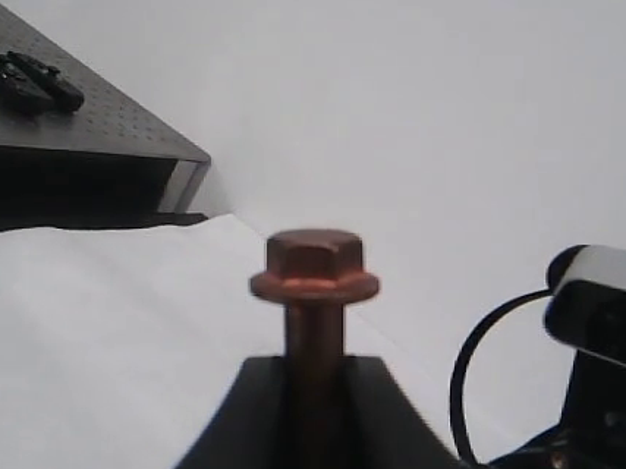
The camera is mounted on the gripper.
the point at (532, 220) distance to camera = 71 centimetres
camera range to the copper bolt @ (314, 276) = 11 centimetres
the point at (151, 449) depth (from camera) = 45 centimetres
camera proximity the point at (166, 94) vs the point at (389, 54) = the point at (389, 54)
